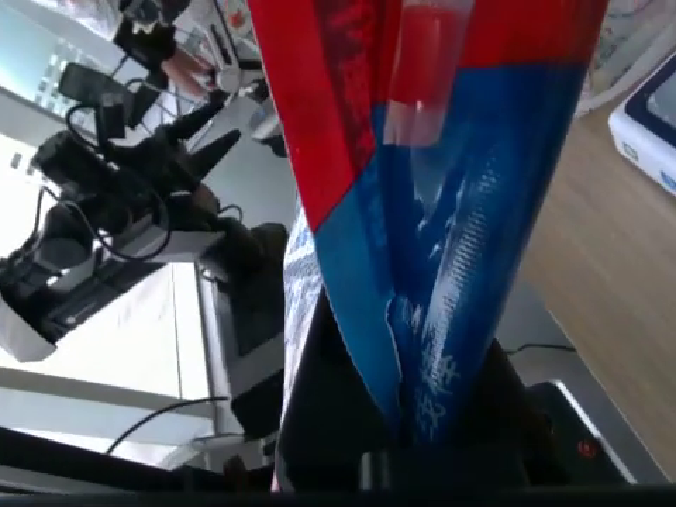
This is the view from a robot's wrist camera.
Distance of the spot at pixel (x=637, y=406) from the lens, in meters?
roughly 0.353 m

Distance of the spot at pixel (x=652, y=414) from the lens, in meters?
roughly 0.345 m

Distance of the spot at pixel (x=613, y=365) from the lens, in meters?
roughly 0.374 m

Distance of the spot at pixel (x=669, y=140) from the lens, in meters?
roughly 0.350 m

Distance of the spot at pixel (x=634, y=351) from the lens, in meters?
roughly 0.367 m

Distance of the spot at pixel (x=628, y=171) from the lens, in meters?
roughly 0.422 m

